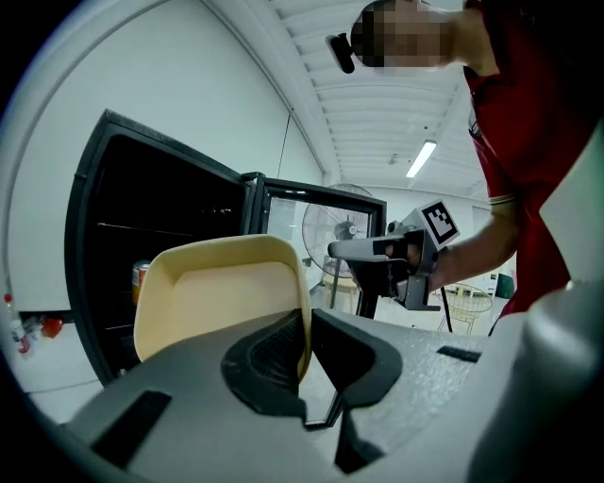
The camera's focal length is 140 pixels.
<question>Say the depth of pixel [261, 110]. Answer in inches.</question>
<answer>42.7 inches.</answer>
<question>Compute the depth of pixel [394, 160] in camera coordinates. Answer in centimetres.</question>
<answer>223.5 centimetres.</answer>
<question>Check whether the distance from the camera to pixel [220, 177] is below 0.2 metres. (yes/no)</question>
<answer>No.</answer>
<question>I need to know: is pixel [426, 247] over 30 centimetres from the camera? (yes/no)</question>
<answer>No.</answer>
